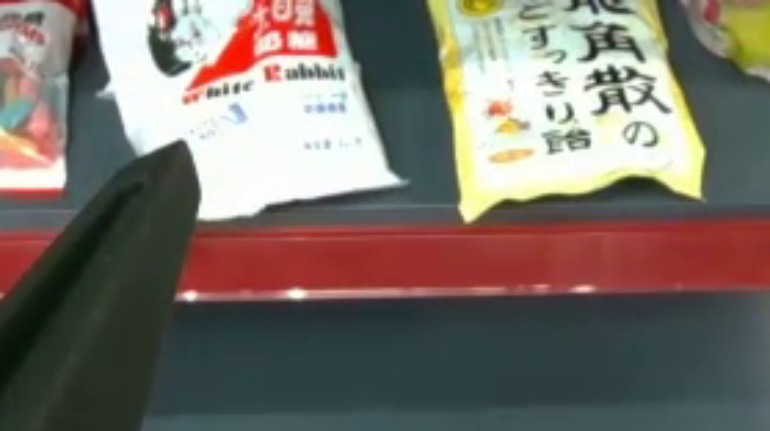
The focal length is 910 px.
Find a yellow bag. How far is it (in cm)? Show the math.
Location: (569, 109)
Edge pixels: (448, 98), (666, 62)
Span in pixels = sqrt((666 - 448)**2 + (98 - 62)**2) = 221 px
Actual span ~ 11.9 cm
Distance from the camera = focal length * actual span / span in pixels = 910 * 11.9 / 221 = 49.0 cm
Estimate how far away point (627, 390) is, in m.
0.804
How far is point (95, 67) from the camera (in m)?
0.501
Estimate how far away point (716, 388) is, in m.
0.805
